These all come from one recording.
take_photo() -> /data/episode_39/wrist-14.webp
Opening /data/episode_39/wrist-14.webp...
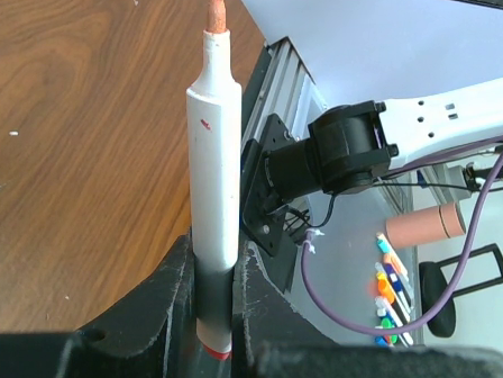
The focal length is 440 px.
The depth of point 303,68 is seventy-six centimetres.
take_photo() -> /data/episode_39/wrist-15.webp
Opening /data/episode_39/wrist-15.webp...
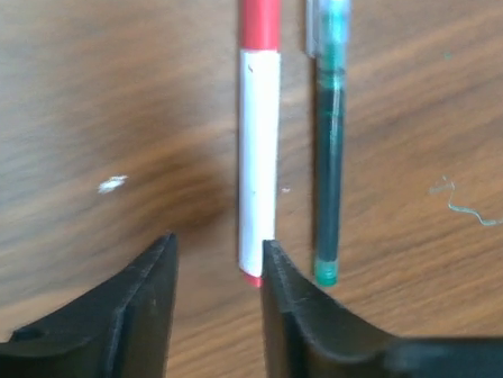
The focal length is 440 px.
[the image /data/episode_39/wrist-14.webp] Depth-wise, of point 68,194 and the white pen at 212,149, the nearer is the white pen at 212,149.
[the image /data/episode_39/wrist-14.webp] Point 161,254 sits thirty-six centimetres from the camera.
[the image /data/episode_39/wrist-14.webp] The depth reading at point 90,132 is thirty-three centimetres.
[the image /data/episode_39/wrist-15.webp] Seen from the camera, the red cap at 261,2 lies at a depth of fourteen centimetres.
